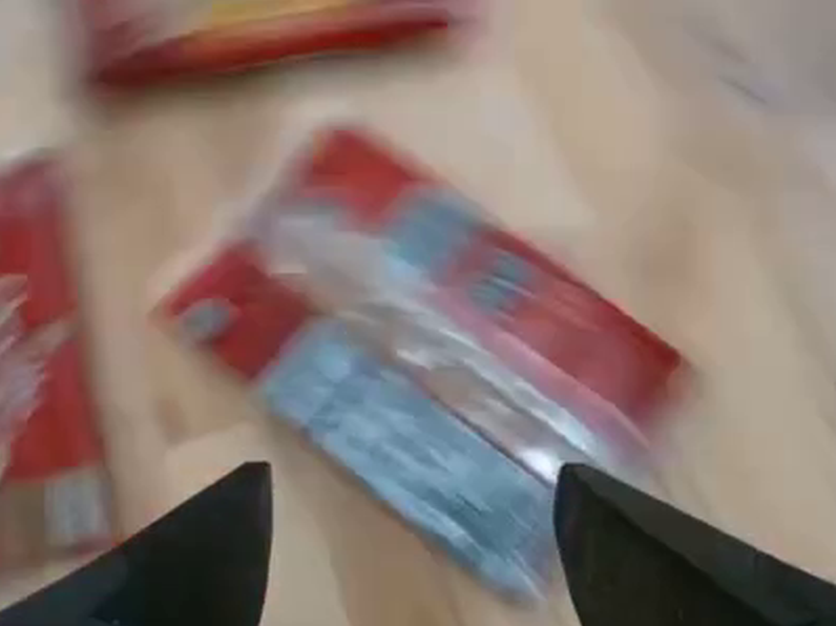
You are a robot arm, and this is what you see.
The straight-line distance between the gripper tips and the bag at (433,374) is 13 cm.
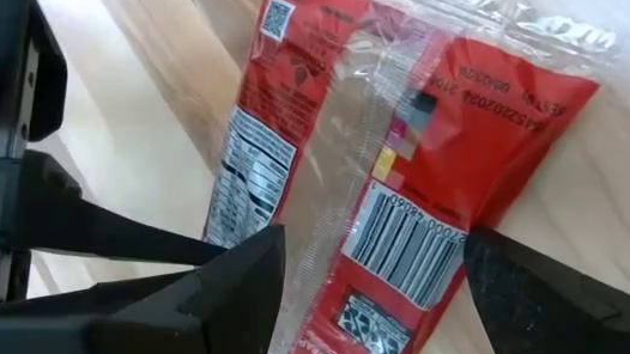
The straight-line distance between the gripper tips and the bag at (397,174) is 2 cm.
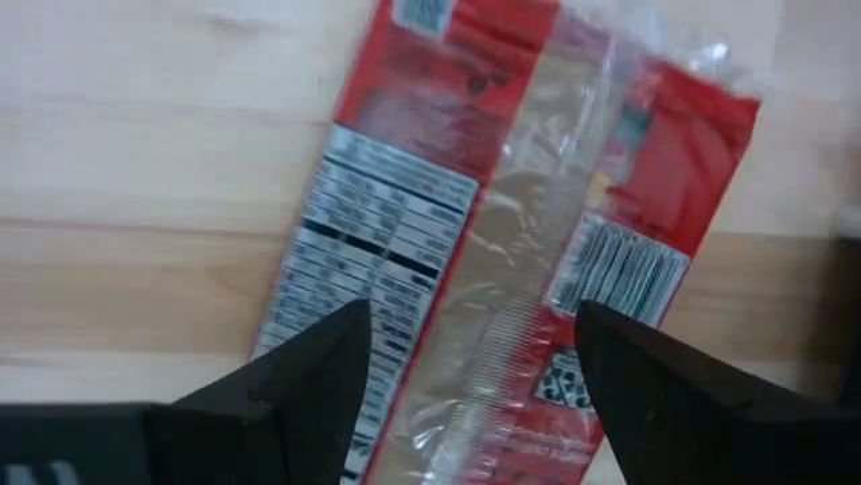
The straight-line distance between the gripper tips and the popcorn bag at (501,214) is 3 cm.
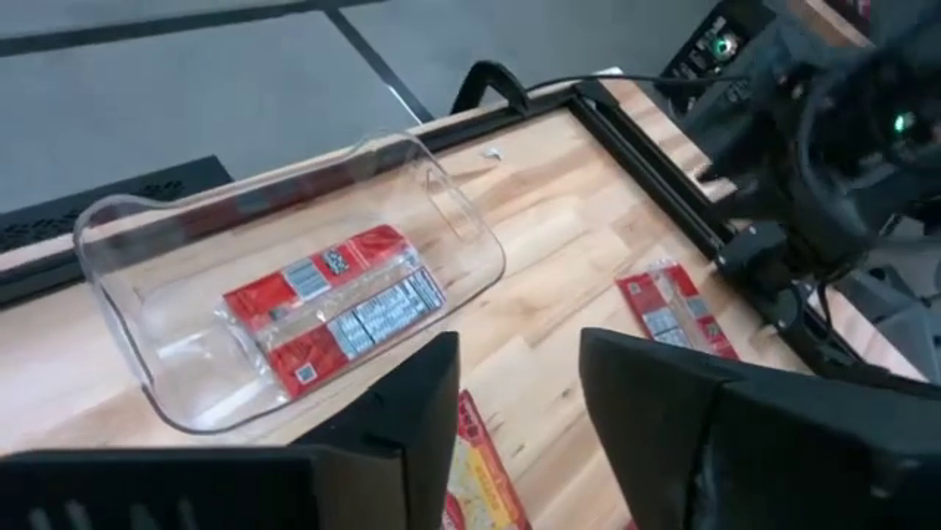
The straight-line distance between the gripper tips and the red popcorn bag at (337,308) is 33 cm.
